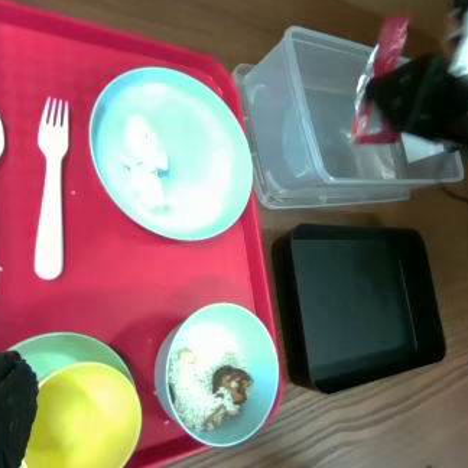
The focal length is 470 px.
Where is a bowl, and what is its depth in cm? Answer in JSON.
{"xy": [224, 324], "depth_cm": 47.0}
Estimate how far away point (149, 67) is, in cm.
50.5
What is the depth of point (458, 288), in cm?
78.0
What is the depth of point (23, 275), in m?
0.373
